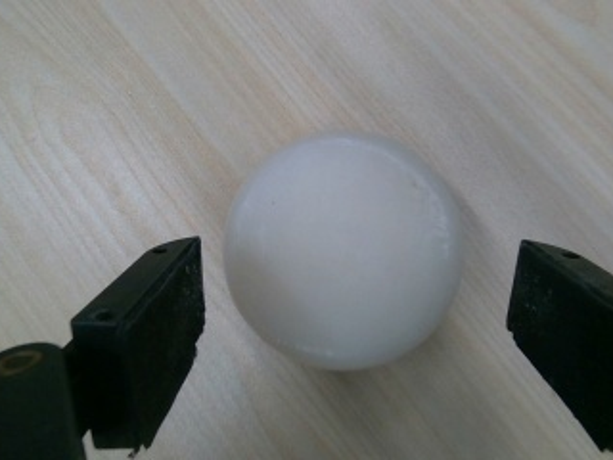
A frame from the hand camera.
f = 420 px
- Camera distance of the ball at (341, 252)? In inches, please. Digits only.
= 4.2
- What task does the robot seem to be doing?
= Lining up to grasp an object
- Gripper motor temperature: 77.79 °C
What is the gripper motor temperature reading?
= 77.79 °C
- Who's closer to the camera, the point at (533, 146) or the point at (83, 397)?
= point at (83, 397)
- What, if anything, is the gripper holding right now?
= Nothing, the jaws are open
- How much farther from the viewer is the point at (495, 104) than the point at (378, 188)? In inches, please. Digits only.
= 1.4
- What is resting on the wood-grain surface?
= A smooth, whitish round object
